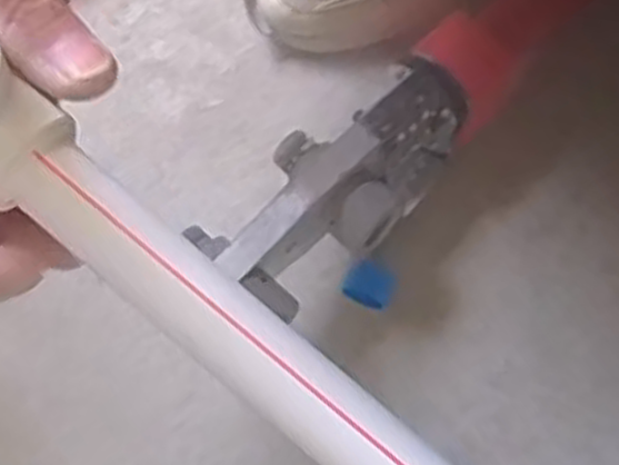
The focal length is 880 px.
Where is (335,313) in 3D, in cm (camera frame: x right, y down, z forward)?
(1.5, 4.9, 53.4)

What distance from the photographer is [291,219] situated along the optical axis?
45.0 cm

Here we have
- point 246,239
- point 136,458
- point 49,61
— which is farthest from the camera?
point 136,458

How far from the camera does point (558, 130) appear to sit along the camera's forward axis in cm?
55.8

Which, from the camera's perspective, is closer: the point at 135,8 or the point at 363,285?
the point at 363,285

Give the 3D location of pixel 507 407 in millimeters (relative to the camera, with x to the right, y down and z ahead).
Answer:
(115, 102, 513)

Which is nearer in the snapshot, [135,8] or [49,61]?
[49,61]

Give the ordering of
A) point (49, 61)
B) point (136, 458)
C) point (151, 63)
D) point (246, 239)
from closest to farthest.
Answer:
1. point (49, 61)
2. point (246, 239)
3. point (136, 458)
4. point (151, 63)

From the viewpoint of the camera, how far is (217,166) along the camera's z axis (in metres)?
0.571

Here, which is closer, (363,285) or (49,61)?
(49,61)

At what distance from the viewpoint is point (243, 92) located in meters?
0.585

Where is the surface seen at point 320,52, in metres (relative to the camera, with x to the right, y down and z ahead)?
(0.007, -0.119, 0.583)

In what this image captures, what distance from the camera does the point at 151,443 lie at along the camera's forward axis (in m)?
0.519

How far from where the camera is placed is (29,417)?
529 millimetres

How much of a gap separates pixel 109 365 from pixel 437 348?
0.655ft

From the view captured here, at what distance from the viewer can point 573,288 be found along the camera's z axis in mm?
533

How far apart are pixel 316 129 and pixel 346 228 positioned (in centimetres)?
12.0

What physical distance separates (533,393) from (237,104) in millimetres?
262

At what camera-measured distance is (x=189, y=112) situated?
0.585 metres

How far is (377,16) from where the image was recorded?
1.827 feet

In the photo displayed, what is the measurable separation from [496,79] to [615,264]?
0.435 ft

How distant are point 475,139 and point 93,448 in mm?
301

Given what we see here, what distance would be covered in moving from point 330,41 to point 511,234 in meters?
0.169
